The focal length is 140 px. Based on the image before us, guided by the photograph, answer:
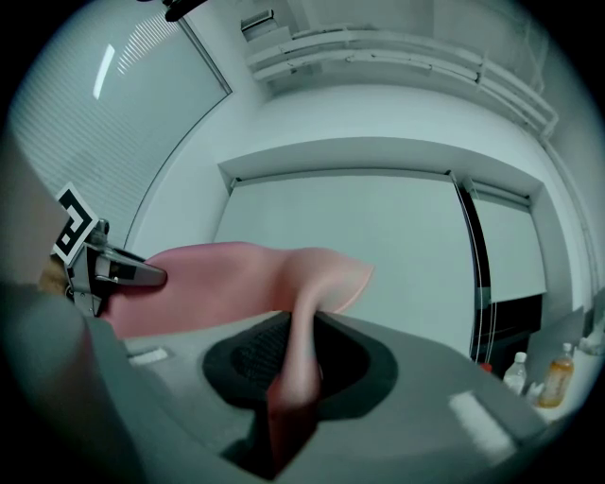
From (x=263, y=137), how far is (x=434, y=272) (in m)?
1.067

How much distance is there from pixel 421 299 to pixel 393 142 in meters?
0.638

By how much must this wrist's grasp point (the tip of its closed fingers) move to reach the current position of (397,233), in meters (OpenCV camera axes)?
(0.367, -0.082, 0.385)

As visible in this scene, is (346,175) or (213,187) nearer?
(346,175)

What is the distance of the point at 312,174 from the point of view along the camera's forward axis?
69.9 centimetres

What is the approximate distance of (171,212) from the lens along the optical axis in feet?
1.744

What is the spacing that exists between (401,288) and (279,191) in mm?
696

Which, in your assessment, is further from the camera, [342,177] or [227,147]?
[227,147]

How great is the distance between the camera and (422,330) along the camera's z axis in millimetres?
359

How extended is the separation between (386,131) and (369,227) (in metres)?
0.447

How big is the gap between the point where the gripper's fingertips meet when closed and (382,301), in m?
0.456

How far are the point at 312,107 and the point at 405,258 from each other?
1.036 metres

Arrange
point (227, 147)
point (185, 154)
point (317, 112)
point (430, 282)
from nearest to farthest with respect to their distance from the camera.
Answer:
point (430, 282) → point (185, 154) → point (317, 112) → point (227, 147)

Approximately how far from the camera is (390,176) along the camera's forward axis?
0.574m

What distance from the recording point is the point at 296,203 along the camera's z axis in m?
0.660

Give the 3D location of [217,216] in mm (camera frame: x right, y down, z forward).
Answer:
(-535, -146, 804)

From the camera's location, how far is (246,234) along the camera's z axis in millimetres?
685

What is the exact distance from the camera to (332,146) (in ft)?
1.904

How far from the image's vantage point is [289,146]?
620 mm

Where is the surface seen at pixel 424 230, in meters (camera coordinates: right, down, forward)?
(0.476, -0.040, 0.462)

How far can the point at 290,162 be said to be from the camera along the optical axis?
0.704 meters

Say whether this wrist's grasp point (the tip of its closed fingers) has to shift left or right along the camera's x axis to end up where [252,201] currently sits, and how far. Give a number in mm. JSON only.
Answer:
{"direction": "left", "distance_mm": 275}

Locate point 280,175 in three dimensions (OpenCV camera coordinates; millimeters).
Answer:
(-134, -368, 760)

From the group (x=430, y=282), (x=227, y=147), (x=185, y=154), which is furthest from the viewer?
(x=227, y=147)

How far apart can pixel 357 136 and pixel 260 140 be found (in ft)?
1.782

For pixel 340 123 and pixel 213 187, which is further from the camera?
pixel 213 187

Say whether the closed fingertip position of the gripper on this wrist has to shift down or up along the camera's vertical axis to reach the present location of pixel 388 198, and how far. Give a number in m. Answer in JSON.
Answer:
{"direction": "up", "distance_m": 0.230}
